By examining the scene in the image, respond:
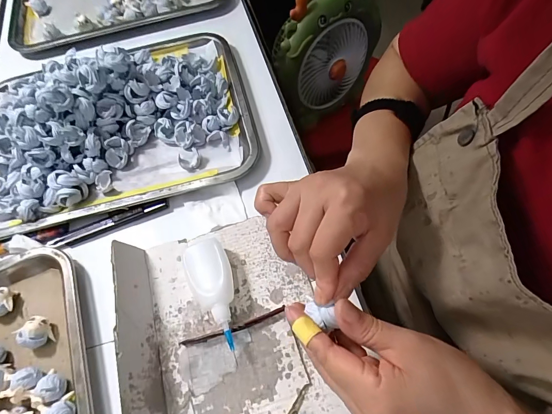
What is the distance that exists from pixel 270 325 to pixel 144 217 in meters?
0.185

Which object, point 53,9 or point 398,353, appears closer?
point 398,353

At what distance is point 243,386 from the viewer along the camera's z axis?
285 mm

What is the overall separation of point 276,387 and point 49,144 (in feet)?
1.125

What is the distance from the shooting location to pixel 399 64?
344 mm

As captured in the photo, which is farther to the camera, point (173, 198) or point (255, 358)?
point (173, 198)

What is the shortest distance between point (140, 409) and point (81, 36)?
0.485m

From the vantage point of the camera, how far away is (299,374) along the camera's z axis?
0.286 meters

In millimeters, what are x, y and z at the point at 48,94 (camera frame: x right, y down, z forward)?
(-243, -121, 354)

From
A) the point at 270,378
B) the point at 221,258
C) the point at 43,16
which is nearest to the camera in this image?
the point at 270,378

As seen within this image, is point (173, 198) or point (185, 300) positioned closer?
point (185, 300)

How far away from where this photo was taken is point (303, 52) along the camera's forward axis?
1.805ft

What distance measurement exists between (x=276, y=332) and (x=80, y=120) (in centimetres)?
31.6

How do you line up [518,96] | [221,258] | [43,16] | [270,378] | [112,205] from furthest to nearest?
1. [43,16]
2. [112,205]
3. [221,258]
4. [270,378]
5. [518,96]

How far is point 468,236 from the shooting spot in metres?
0.217

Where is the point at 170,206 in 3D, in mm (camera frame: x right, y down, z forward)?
(-120, 0, 376)

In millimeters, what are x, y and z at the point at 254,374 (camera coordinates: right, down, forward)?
(-19, 146, 289)

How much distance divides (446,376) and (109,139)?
0.398 metres

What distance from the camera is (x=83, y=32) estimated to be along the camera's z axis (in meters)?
0.474

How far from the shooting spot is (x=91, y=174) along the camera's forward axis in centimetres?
38.3

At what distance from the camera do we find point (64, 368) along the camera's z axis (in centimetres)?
30.1

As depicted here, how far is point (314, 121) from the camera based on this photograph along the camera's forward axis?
2.243 feet

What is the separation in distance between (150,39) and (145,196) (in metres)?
0.267
